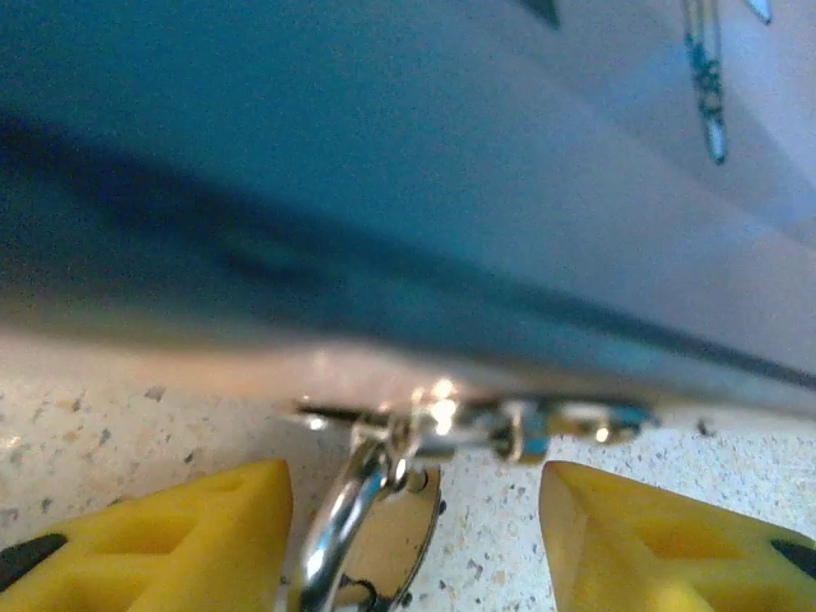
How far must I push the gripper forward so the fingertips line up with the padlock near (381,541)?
0.6 centimetres
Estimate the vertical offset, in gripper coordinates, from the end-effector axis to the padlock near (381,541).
down: 2.2 centimetres
